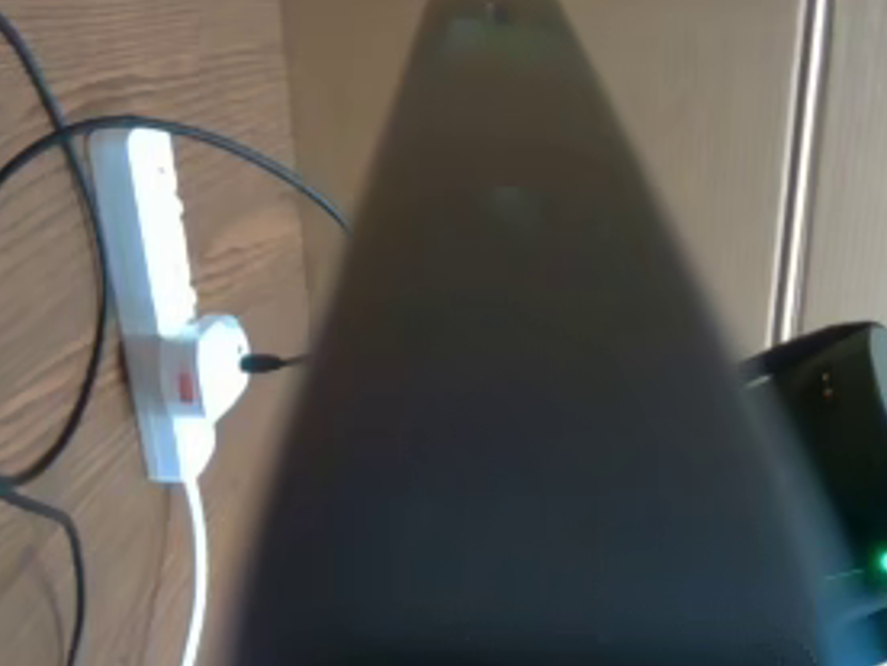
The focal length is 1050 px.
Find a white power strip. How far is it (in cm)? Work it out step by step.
Location: (188, 349)
Edge pixels: (143, 130), (206, 462)
Size in the image = √((206 - 143)² + (462 - 130)²) = 338 px
Physical size ≈ 19.3 cm
Distance from the camera = focal length × physical size / size in the image = 1050 × 19.3 / 338 = 60.0 cm
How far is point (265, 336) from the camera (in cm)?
84.2
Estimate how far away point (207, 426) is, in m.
0.624
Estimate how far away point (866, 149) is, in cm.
85.0
